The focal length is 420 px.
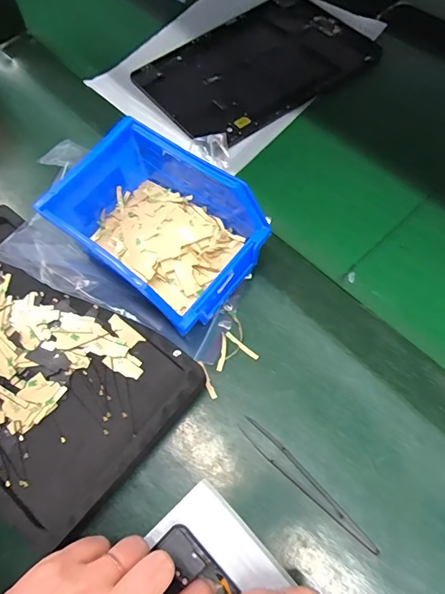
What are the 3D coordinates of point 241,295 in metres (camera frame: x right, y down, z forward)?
(0.015, 0.000, 0.339)

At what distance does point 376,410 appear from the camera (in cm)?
29.6

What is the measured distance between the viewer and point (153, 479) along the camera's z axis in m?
0.286

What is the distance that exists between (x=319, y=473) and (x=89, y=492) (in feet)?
0.501

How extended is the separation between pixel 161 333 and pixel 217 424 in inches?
3.06

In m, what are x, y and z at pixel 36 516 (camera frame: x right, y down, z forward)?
(-0.122, 0.143, 0.264)

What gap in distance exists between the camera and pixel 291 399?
0.991ft

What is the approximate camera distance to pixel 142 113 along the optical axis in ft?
1.542

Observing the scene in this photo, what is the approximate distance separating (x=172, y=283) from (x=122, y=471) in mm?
140

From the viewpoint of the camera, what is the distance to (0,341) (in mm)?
321

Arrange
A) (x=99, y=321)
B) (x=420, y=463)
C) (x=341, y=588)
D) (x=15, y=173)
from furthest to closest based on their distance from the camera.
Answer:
(x=15, y=173) → (x=99, y=321) → (x=420, y=463) → (x=341, y=588)

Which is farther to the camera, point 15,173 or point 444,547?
point 15,173

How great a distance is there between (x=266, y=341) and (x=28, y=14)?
19.74 inches

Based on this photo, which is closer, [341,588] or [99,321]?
[341,588]

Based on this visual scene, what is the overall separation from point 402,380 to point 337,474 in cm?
8.3

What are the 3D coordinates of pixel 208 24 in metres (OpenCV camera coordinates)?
(-0.017, -0.327, 0.521)

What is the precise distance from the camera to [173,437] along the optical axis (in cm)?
29.9

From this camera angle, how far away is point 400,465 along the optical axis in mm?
282

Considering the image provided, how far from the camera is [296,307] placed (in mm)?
334

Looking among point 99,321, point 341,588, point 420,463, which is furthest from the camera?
point 99,321

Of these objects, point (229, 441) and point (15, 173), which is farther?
point (15, 173)

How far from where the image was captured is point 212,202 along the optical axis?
1.146 feet

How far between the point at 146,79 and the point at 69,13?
192 mm
